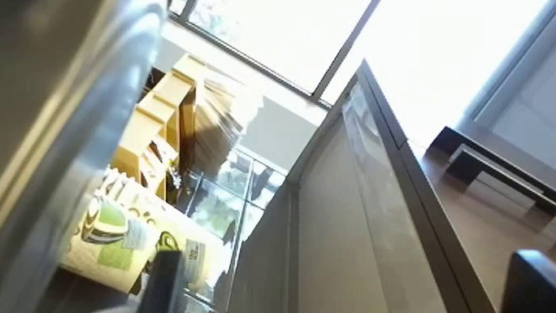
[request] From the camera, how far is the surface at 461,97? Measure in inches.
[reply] 157.4 in
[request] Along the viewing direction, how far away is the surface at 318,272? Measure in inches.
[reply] 38.9 in
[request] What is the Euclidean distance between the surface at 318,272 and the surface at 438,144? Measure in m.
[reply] 0.287 m
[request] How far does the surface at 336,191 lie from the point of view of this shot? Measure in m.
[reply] 1.095 m
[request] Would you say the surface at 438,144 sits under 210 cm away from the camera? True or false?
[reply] true
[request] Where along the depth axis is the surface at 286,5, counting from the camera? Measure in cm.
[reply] 383.0 cm
